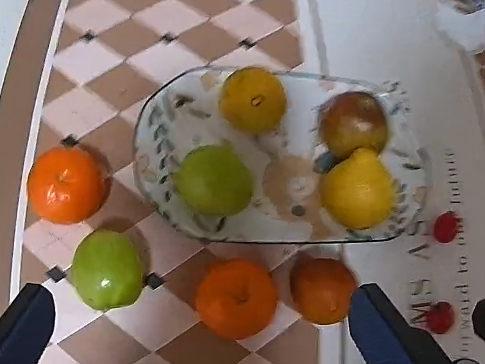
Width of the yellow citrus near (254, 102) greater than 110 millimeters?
no
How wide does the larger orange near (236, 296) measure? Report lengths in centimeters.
6.0 centimeters
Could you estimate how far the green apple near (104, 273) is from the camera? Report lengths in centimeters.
26.8 centimeters
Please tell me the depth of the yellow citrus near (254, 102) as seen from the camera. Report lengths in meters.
0.303 meters
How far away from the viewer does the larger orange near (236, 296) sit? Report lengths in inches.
10.8 inches
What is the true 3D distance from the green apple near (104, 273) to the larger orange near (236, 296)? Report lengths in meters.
0.095 meters
